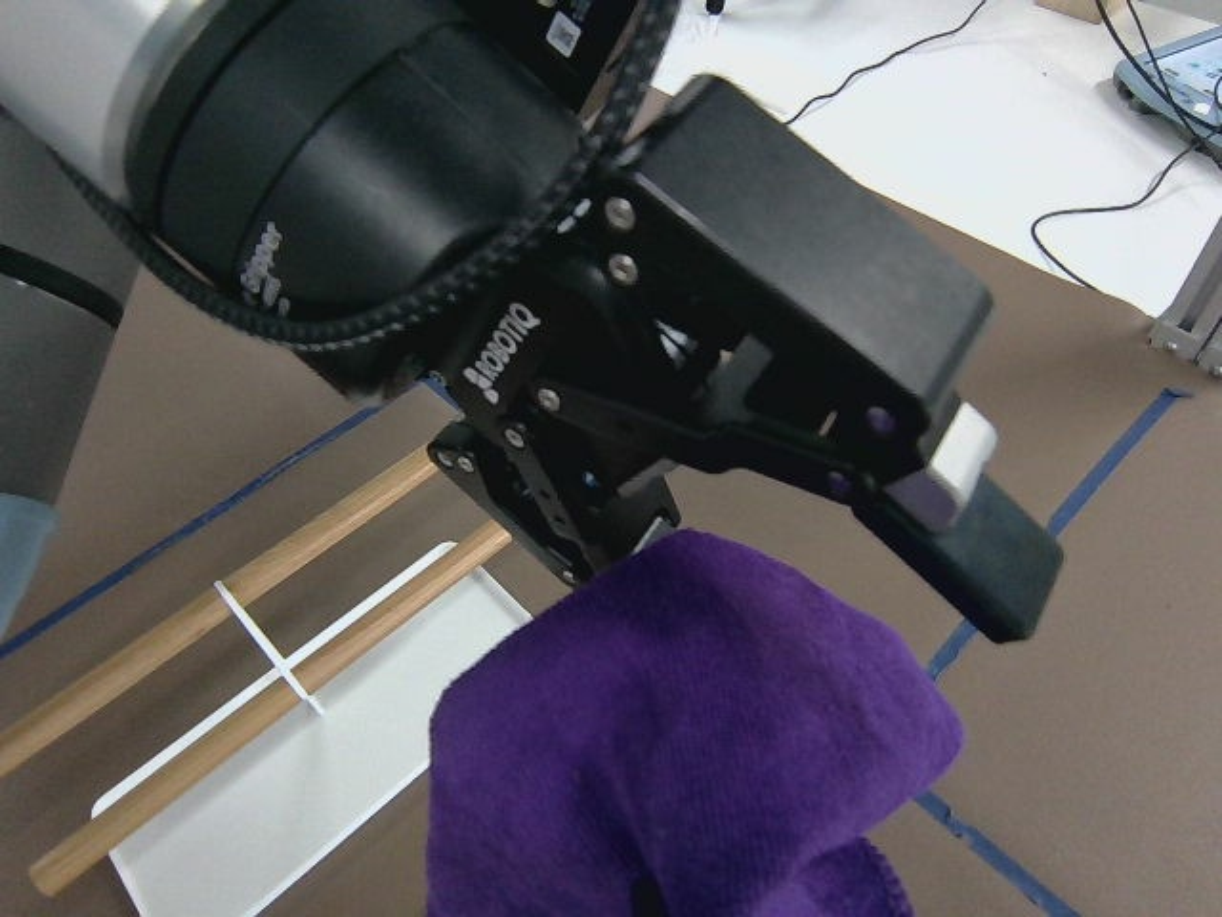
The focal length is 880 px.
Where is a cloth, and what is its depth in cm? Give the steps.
Position in the image: (684, 744)
Edges: (432, 724), (957, 724)
Size in pixels = 957 - 432 = 525 px
True size: about 10.1 cm
Distance = focal length * true size / size in pixels = 880 * 10.1 / 525 = 16.9 cm
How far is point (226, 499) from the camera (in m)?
0.598
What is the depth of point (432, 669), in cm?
50.9
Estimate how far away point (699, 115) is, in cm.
14.4
